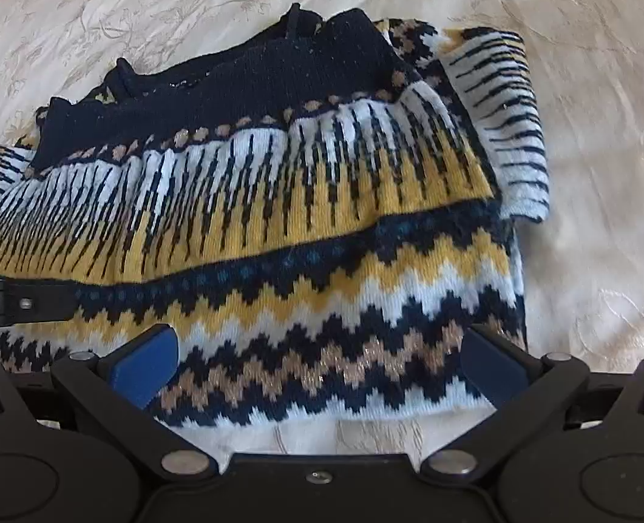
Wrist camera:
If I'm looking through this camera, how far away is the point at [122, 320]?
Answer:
~222 mm
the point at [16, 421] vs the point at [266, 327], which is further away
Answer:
the point at [266, 327]
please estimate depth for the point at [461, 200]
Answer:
~188 mm
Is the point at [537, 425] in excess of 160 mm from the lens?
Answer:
no
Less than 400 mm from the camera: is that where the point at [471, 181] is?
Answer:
yes
